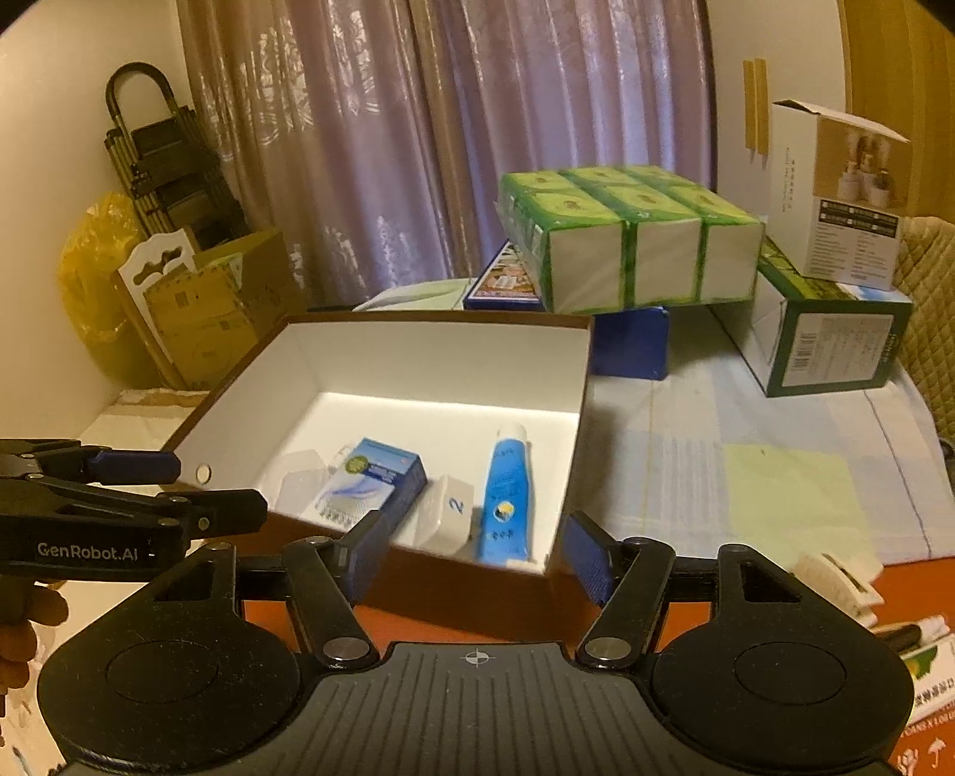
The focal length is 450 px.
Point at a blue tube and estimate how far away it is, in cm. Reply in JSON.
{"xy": [508, 493], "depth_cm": 36.6}
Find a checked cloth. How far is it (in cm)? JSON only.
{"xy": [746, 478], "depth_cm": 35.0}
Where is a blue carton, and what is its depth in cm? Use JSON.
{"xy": [373, 481], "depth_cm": 36.6}
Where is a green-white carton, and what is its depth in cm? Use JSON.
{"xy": [830, 335], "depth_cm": 35.8}
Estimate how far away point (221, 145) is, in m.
1.299
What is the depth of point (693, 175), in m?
1.142
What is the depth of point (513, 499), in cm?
36.1
